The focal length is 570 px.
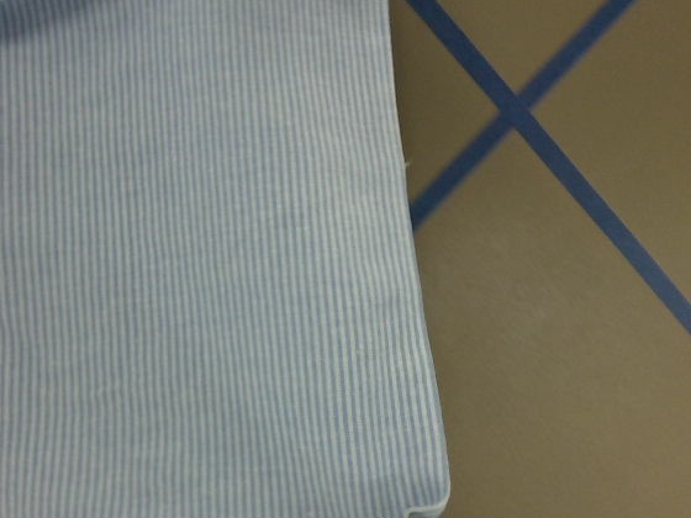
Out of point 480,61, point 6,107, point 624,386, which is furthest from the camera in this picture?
point 624,386

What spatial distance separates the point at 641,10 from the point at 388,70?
0.406 ft

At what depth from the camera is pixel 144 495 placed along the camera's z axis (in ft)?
0.675

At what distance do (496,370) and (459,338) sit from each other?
0.024 m

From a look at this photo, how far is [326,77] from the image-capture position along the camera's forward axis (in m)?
0.222

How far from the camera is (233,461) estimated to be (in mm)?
209

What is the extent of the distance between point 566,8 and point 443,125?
0.077 meters

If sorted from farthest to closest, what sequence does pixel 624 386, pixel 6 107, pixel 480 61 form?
pixel 624 386 → pixel 480 61 → pixel 6 107

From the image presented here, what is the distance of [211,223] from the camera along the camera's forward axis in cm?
21.5

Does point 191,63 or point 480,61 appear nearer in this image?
point 191,63

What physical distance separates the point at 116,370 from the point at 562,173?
7.88 inches

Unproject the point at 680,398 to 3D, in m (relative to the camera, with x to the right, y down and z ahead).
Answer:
(0.165, 0.069, 0.279)

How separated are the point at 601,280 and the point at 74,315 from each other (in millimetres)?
223

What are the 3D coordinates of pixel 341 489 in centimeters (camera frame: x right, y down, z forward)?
(-0.1, 8.2, 20.4)

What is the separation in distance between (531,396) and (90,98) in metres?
0.222

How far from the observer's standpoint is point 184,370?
21.1cm

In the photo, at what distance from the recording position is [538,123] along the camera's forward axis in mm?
247

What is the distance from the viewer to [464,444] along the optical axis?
25.5 centimetres

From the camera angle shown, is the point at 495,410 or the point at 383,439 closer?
the point at 383,439

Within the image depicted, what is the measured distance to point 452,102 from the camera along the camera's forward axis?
0.237 metres

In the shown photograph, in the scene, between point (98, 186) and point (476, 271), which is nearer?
point (98, 186)

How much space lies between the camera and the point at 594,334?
26.4 cm

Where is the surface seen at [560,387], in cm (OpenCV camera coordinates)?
(10.0, 6.0, 26.3)
